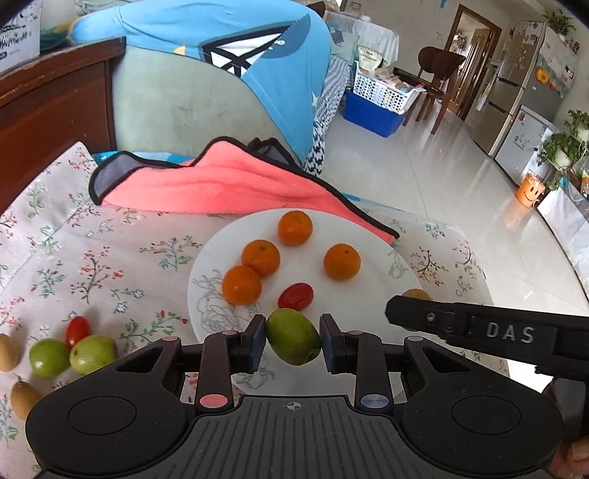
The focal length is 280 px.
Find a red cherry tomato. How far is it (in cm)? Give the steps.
Location: (297, 296)
Endpoints: (281, 293), (313, 298)
Size in pixels = sqrt((313 - 281)**2 + (298 - 293)**2) = 32 px
Physical size ~ 2.5 cm
Distance = focal length * physical size / size in pixels = 280 * 2.5 / 32 = 21.9 cm
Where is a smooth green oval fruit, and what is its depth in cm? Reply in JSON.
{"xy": [293, 336], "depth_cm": 13.2}
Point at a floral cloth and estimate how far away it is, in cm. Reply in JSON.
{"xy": [117, 266], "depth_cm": 20.8}
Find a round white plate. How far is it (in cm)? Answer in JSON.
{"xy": [356, 303], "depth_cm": 23.4}
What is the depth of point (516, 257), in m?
1.050
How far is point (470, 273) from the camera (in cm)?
30.8
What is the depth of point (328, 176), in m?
1.065
